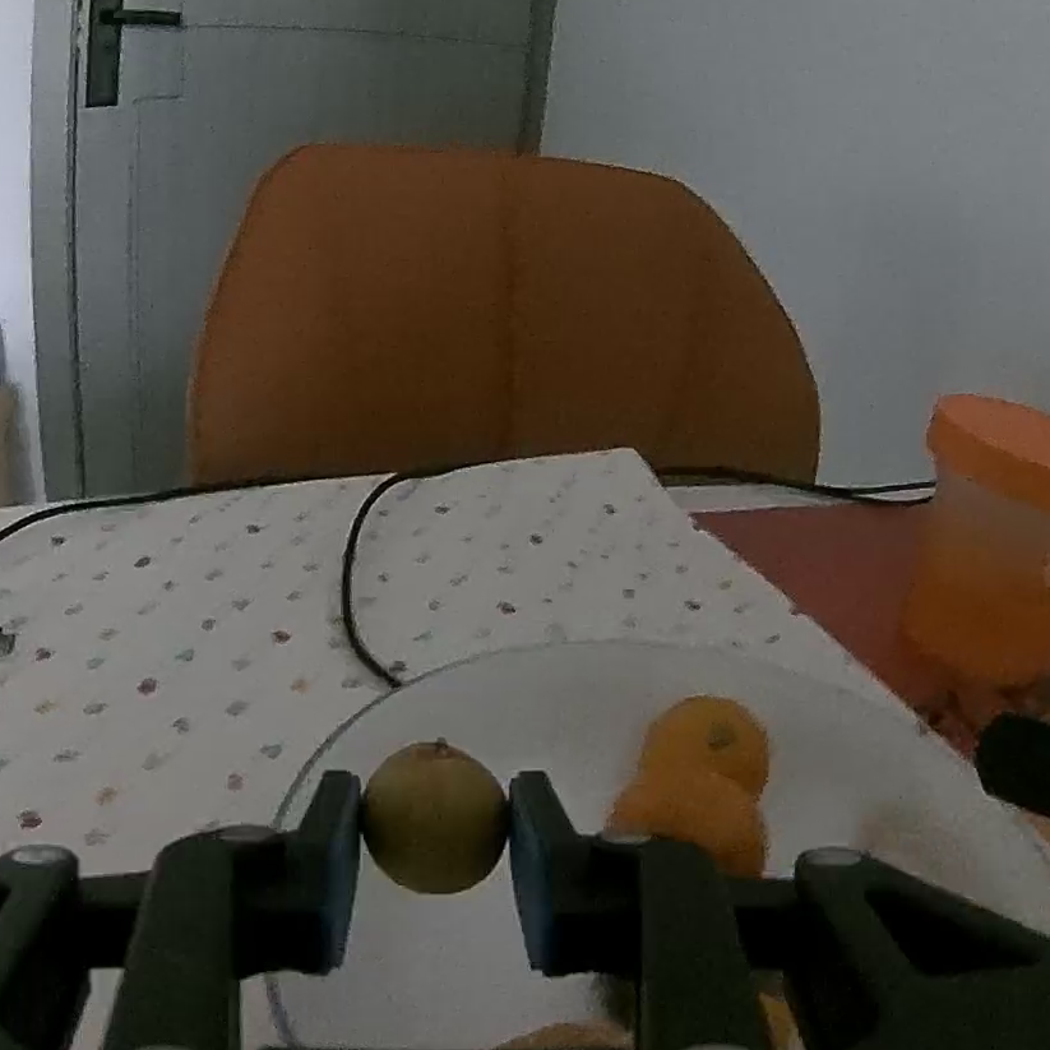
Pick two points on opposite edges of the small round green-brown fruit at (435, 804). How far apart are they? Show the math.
Actual size ~ 2.4 cm
Edges: (435, 740), (435, 894)
Size in the image = 894 - 740 = 154 px
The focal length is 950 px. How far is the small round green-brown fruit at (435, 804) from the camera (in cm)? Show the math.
Depth = focal length * actual size / size in the image = 950 * 2.4 / 154 = 14.8 cm
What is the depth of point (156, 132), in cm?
135.2
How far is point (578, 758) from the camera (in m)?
0.272
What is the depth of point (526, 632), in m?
0.361
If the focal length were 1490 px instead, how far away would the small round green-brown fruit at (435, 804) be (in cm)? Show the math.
Depth = focal length * actual size / size in the image = 1490 * 2.4 / 154 = 23.2 cm
